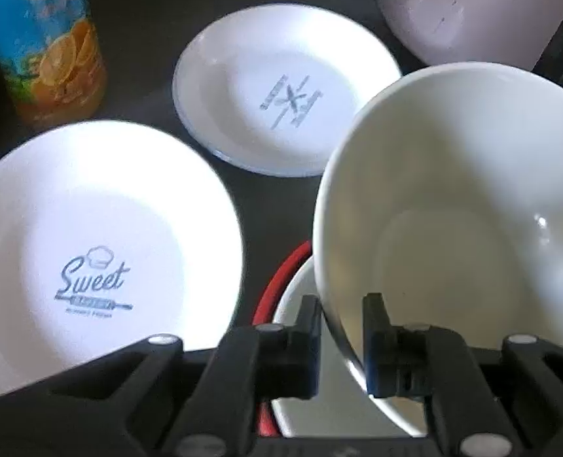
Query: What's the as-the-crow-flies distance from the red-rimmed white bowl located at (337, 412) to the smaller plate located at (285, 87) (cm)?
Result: 25.7 centimetres
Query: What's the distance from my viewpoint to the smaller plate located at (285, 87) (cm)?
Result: 39.4 centimetres
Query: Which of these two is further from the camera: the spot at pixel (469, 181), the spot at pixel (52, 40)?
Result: the spot at pixel (52, 40)
